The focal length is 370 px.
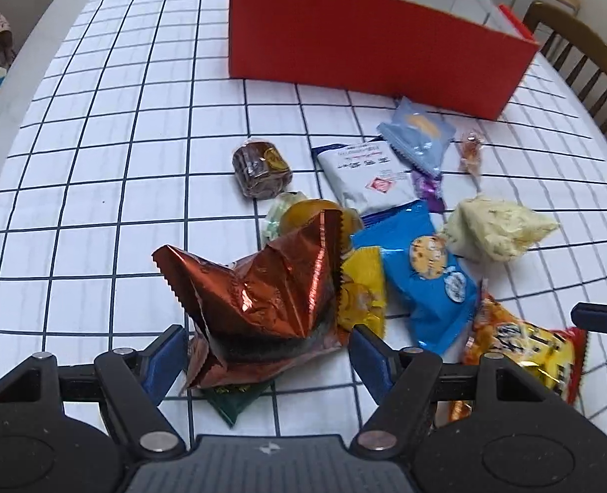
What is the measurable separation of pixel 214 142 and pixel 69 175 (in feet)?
0.392

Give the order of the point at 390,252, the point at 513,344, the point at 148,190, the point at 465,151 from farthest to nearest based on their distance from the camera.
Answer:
the point at 465,151 → the point at 148,190 → the point at 390,252 → the point at 513,344

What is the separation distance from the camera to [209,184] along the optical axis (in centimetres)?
25.7

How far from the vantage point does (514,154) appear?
0.333 m

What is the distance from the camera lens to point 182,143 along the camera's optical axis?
0.272 m

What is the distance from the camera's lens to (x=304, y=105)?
31.2cm

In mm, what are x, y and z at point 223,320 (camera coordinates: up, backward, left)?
(-30, -144, 32)

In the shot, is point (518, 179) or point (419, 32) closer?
point (419, 32)

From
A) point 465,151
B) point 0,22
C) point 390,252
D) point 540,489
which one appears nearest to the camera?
point 540,489

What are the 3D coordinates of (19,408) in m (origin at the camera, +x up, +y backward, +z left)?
(-0.035, -0.055, 0.059)

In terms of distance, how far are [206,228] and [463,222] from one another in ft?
0.589

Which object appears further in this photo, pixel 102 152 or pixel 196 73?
pixel 196 73

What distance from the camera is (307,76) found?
31.6 cm

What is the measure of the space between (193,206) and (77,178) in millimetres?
99

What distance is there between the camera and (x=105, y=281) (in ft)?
0.695

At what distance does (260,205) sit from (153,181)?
0.081 meters

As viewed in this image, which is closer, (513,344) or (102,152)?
(513,344)

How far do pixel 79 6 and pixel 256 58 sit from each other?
1.084ft

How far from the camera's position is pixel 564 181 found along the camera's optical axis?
332 millimetres

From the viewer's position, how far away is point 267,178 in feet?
0.793

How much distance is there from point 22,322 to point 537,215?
1.174ft

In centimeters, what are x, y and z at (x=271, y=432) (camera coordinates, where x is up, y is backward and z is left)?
(-10.4, -18.8, 1.6)

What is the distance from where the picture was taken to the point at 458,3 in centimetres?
39.3
